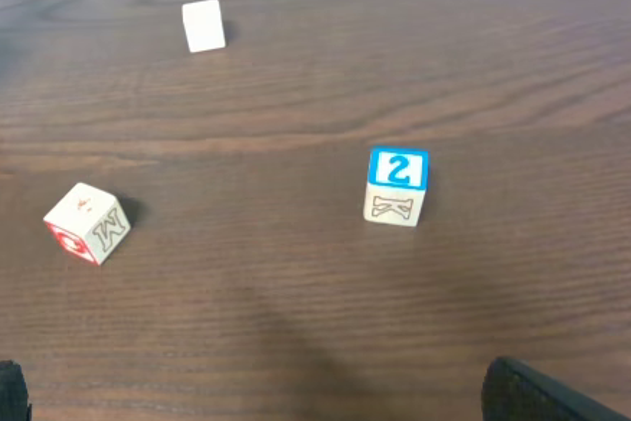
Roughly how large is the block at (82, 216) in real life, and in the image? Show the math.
True size ≈ 4.0 cm
Opposite edges: (62, 198), (115, 246)
Size in pixels = √((115 - 62)² + (246 - 198)²) = 72 px
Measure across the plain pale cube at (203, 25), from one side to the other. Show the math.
True size ≈ 3.0 cm
Opposite edges: (186, 29), (221, 23)
Size in pixels = √((221 - 186)² + (29 - 23)²) = 36 px
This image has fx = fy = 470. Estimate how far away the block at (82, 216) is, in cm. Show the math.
Depth = focal length × true size / size in pixels = 470 × 4.0 / 72 = 26.1 cm
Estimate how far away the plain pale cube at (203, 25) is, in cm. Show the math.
Depth = focal length × true size / size in pixels = 470 × 3.0 / 36 = 39.2 cm
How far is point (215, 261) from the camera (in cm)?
26.0
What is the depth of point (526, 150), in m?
0.285
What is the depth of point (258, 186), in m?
0.293
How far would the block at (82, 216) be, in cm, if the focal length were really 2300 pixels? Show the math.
Depth = focal length × true size / size in pixels = 2300 × 4.0 / 72 = 127.8 cm
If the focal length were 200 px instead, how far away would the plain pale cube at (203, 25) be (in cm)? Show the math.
Depth = focal length × true size / size in pixels = 200 × 3.0 / 36 = 16.7 cm
